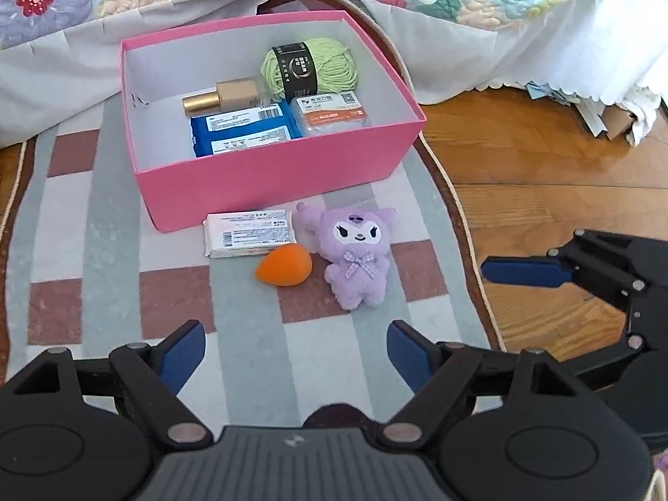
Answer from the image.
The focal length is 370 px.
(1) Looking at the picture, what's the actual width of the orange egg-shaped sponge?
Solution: 4 cm.
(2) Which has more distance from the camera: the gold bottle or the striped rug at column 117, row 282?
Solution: The gold bottle.
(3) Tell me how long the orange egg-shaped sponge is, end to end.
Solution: 6 cm.
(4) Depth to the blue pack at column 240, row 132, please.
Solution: 42 cm.
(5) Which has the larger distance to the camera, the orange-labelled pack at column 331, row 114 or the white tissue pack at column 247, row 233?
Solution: The orange-labelled pack.
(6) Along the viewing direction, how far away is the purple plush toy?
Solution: 36 cm.
